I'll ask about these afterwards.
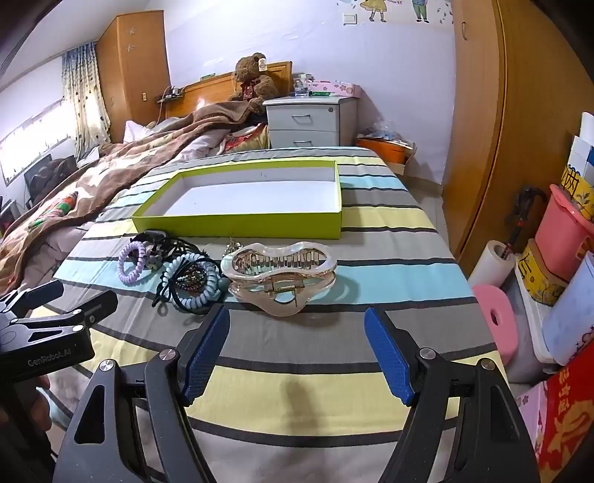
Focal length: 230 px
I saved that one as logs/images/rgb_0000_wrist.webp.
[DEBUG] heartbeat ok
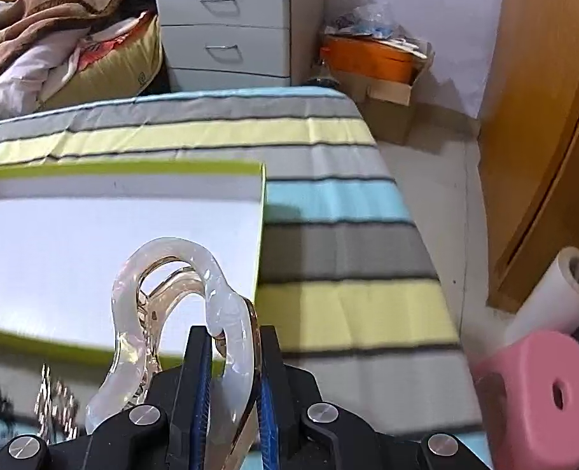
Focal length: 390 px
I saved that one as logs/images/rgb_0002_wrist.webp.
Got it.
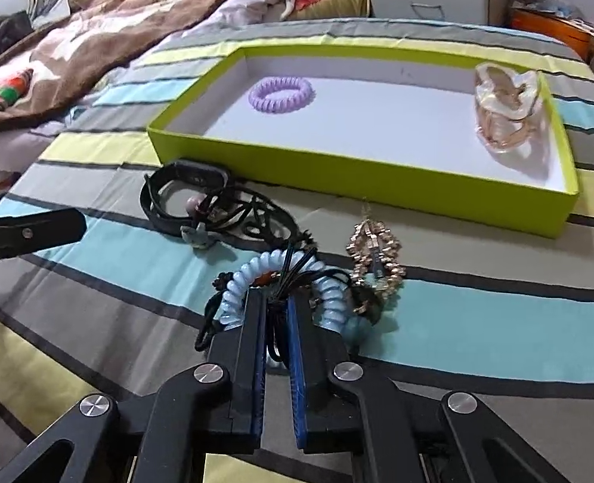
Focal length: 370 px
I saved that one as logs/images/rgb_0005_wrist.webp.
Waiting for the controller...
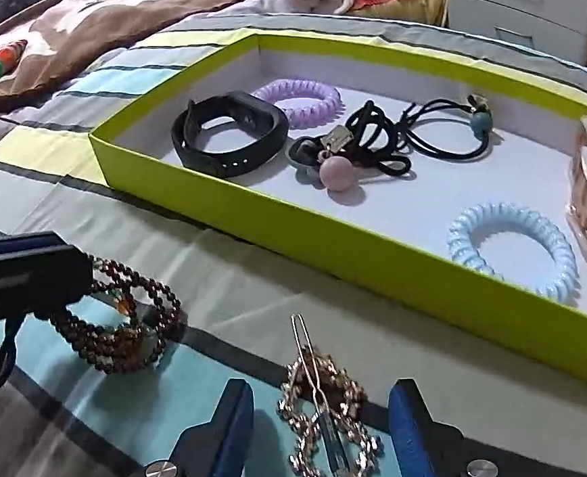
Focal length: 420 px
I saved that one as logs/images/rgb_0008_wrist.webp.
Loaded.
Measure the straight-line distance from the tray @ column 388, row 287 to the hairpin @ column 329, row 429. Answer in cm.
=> Just about 5.2 cm.
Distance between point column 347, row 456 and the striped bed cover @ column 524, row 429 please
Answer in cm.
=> Somewhere around 5.7 cm.
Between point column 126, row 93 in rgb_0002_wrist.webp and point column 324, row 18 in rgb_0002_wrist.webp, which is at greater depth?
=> Farther: point column 324, row 18 in rgb_0002_wrist.webp
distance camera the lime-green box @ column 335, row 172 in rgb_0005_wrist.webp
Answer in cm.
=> I'd say 19.8 cm.
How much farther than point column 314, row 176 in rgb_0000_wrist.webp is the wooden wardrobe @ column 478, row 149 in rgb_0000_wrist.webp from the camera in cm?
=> by 19.1 cm
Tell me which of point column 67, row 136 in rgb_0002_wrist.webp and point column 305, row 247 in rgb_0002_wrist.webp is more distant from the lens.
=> Point column 67, row 136 in rgb_0002_wrist.webp sits farther back.
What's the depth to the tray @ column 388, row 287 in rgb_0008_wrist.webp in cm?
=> The tray @ column 388, row 287 in rgb_0008_wrist.webp sits about 13.9 cm away.
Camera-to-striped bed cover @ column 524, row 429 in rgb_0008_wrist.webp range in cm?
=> The striped bed cover @ column 524, row 429 in rgb_0008_wrist.webp sits about 10.5 cm away.
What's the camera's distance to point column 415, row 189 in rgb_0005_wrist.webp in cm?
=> Close to 18.5 cm.
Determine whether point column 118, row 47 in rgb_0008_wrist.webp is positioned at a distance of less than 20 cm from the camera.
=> No.
